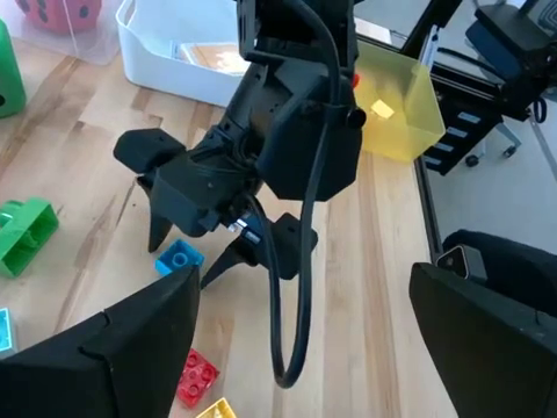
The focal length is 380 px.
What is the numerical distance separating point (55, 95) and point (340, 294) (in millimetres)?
403

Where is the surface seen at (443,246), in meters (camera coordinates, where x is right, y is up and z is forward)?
(0.220, -0.050, 0.499)

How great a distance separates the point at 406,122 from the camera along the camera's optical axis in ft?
2.041

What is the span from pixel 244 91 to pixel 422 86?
0.433 metres

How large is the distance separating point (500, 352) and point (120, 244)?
0.349 meters

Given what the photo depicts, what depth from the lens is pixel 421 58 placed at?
642mm

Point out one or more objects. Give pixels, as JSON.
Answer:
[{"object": "yellow bin", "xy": [400, 107]}]

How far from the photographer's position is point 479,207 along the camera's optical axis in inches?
76.29

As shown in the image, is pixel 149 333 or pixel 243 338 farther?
pixel 243 338

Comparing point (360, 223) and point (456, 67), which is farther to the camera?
point (456, 67)

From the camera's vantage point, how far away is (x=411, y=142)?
0.531 metres

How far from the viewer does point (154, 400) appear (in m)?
0.076

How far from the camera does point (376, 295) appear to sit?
0.413m

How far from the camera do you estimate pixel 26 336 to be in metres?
0.293

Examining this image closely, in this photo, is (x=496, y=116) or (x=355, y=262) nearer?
(x=355, y=262)

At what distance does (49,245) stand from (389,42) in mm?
716

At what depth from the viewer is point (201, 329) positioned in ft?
1.105

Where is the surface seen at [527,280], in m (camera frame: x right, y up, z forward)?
(0.360, -0.103, 0.541)
